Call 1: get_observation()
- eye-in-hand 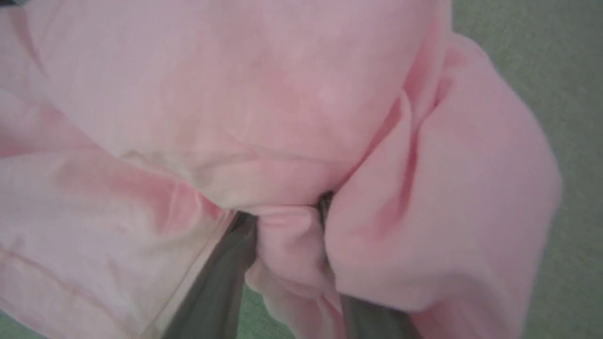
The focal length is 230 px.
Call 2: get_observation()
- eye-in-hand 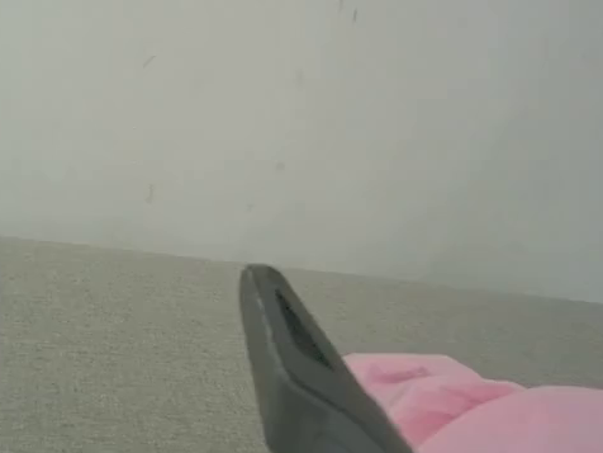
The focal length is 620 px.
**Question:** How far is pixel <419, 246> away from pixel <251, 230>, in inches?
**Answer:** 7.7 in

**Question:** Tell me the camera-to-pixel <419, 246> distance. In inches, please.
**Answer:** 29.5 in

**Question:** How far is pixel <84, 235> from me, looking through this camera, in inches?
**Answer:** 23.7 in

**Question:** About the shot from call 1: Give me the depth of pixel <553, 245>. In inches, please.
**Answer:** 4.8 in

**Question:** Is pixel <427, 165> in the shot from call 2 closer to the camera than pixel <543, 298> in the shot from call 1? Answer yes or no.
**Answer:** no

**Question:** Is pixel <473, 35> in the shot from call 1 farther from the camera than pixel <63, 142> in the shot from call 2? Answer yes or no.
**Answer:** no

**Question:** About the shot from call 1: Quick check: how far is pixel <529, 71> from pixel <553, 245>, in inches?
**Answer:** 4.3 in

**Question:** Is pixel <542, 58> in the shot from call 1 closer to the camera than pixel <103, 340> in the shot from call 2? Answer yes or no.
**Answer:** yes

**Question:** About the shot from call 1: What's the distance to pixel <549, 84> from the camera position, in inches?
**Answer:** 5.7 in

